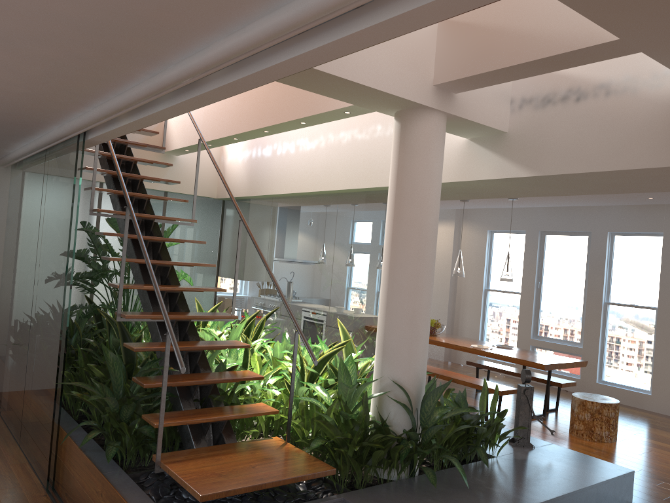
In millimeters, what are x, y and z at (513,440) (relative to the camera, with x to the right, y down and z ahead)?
(1335, 1408, 4327)

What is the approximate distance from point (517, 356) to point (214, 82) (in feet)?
17.3

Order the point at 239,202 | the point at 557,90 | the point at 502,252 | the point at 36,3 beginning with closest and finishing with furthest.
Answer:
the point at 36,3
the point at 557,90
the point at 239,202
the point at 502,252

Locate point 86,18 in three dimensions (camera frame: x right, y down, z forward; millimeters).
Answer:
(-819, -765, 1908)

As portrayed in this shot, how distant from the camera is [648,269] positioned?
25.6 feet

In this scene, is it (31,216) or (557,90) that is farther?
(31,216)

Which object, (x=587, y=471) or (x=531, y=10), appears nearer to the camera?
(x=531, y=10)

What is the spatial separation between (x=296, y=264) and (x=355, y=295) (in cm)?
101

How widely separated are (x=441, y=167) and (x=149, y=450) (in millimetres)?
2412

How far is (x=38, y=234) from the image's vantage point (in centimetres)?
445

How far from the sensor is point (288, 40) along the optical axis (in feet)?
6.30

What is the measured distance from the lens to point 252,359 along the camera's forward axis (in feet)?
15.9

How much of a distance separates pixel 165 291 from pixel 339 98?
1.72 metres

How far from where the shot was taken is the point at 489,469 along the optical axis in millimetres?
3703

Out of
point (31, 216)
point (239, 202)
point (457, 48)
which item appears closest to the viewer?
point (457, 48)

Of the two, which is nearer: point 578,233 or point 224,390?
point 224,390

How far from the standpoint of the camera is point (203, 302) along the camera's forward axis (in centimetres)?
735

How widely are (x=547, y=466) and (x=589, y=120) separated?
225cm

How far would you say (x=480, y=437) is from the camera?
149 inches

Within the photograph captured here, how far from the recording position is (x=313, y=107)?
4.42m

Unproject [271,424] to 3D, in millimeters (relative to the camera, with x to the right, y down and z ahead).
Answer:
(-425, 1154, 3868)

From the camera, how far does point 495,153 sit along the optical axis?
13.1 ft

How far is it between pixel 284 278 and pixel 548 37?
394cm
